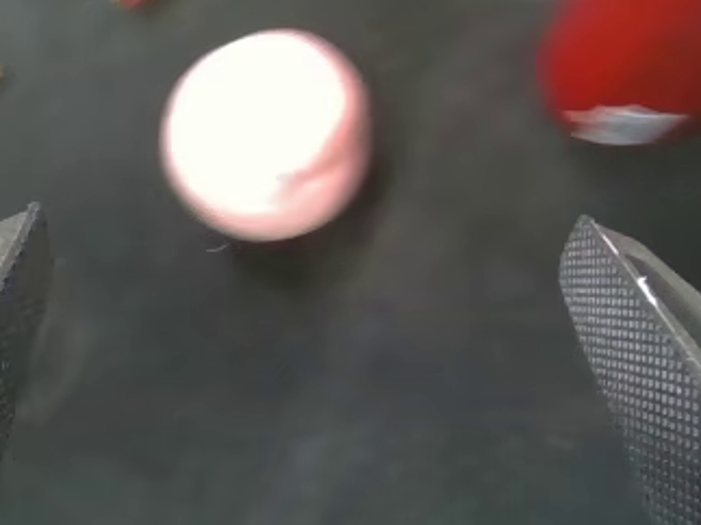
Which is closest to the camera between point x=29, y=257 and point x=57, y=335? Point x=29, y=257
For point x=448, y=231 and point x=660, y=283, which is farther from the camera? Point x=448, y=231
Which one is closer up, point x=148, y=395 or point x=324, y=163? Point x=324, y=163
